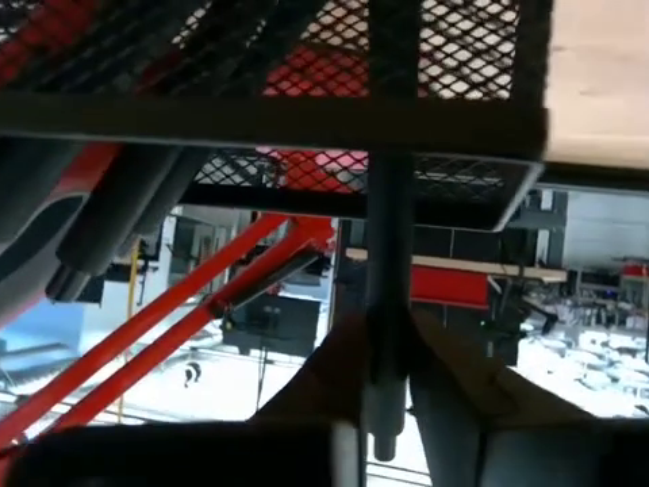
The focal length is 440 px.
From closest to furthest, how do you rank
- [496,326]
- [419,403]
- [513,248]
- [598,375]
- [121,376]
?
1. [419,403]
2. [121,376]
3. [513,248]
4. [496,326]
5. [598,375]

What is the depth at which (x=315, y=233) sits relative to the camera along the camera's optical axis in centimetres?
25.0

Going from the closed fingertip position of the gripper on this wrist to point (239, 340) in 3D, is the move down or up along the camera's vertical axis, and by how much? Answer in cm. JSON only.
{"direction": "down", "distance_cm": 59.1}

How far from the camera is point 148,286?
19.872 feet

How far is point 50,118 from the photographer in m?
0.08

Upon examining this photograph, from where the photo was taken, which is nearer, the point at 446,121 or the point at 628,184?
the point at 446,121

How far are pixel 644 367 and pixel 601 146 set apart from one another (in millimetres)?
5232

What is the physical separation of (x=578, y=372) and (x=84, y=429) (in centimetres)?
527.6

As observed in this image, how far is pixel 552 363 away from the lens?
4438 millimetres

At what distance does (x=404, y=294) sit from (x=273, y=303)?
276.5cm

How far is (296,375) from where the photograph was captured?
0.236ft

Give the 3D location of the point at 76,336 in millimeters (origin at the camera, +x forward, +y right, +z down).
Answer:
(5457, -3028, 1135)

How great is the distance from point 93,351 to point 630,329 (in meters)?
5.36

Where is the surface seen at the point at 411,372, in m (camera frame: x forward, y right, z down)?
(0.091, 0.018, 0.027)

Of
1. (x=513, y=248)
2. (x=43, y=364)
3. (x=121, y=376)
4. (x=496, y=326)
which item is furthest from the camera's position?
(x=43, y=364)

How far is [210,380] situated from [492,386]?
15.436ft

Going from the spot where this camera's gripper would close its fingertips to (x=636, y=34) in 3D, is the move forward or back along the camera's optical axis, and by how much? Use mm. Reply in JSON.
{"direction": "forward", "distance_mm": 65}

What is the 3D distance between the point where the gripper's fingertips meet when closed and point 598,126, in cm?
24.2

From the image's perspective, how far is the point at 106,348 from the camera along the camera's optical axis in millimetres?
208

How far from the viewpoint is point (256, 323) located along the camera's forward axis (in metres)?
2.80

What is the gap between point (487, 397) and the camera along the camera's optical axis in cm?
6.2

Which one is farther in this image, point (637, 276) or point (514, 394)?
point (637, 276)

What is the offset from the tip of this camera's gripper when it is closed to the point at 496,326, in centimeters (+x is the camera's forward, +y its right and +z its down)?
(283.0, 117.0, 55.1)

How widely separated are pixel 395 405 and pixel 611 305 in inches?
208.24

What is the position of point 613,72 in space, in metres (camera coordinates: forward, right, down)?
(0.203, 0.139, -0.083)

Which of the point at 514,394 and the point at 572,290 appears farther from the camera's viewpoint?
the point at 572,290

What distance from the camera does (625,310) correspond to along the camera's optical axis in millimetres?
4381
